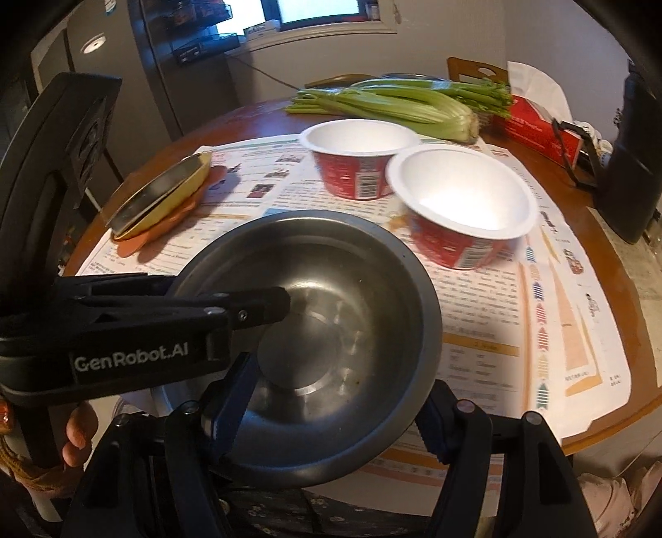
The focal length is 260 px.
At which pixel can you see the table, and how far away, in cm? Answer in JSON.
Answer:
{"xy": [265, 120], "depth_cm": 46.1}

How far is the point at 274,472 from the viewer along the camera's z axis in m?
0.068

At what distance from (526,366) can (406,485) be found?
0.100m

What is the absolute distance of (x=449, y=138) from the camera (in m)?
0.285

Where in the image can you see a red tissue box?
(538,124)

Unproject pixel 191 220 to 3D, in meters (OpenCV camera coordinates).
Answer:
(-0.152, -0.076, 0.245)

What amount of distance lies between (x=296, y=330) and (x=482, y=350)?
0.369 ft

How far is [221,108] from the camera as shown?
1.010 meters

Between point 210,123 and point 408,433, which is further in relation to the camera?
point 210,123

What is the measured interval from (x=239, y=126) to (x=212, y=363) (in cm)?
58.7

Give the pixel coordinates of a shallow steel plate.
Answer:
[159,195]

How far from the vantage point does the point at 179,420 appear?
0.063 m

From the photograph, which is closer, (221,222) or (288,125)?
(221,222)

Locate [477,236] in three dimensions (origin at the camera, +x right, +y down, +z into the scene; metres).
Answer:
(0.078, -0.028, 0.115)

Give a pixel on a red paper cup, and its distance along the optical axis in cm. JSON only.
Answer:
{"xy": [464, 207], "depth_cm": 18.2}

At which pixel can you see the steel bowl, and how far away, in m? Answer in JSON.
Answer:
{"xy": [331, 315], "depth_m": 0.143}

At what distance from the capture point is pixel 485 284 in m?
0.154

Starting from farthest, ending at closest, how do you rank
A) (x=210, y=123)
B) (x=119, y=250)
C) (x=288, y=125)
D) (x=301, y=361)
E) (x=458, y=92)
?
(x=210, y=123) → (x=288, y=125) → (x=458, y=92) → (x=119, y=250) → (x=301, y=361)

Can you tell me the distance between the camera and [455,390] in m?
0.119

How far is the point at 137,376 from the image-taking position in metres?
0.051

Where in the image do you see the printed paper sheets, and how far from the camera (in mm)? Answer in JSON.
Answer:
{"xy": [476, 306], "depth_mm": 145}

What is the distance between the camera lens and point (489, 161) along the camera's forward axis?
0.505ft

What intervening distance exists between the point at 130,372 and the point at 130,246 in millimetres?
220
